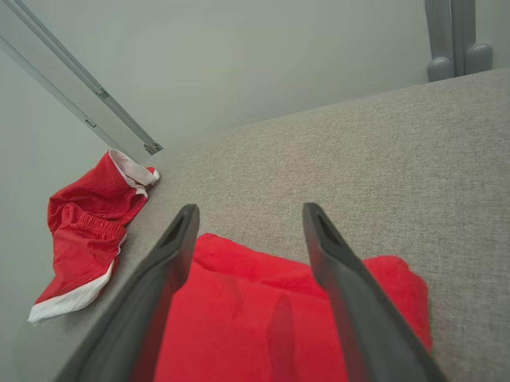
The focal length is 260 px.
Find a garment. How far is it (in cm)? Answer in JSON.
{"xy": [98, 203], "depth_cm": 38.4}
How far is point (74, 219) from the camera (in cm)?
34.3
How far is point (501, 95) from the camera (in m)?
0.182
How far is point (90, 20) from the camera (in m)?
0.645
